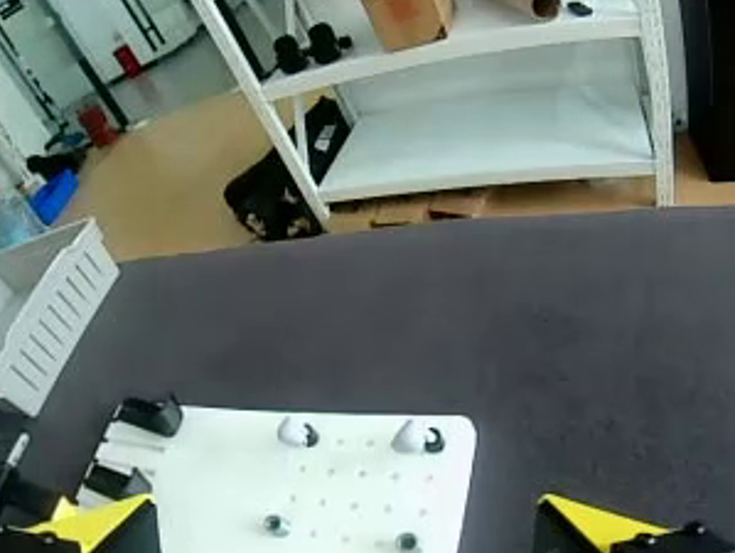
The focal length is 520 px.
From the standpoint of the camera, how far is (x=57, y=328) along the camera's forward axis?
498 millimetres

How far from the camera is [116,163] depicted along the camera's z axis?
354.0 cm

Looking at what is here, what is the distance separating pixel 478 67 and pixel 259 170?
3.042ft

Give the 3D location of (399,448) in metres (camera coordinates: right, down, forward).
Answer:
(0.018, 0.098, 0.286)

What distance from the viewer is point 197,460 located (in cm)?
33.1

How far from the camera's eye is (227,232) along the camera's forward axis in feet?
6.96

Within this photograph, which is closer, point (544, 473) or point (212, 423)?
point (544, 473)

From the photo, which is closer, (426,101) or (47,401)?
(47,401)

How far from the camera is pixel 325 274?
0.43 m

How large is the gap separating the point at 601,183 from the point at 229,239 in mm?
1422

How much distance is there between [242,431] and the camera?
1.102ft

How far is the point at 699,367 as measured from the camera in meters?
0.25

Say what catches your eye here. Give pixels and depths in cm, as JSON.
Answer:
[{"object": "board", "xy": [224, 492], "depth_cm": 30.4}]

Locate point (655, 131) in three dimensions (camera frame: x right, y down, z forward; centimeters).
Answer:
(76.0, -40.2, 119.8)

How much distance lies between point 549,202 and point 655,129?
43.1cm

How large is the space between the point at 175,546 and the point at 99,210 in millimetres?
3207

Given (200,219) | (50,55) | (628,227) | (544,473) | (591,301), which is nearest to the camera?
(544,473)

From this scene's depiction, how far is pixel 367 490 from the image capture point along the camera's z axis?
10.75 inches
